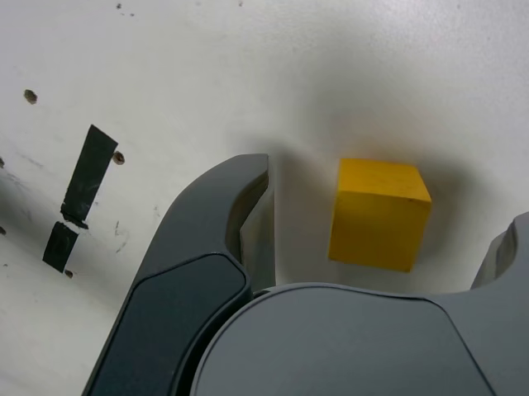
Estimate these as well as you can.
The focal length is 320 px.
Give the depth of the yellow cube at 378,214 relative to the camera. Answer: approximately 13.8 cm
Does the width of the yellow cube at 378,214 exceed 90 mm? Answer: no
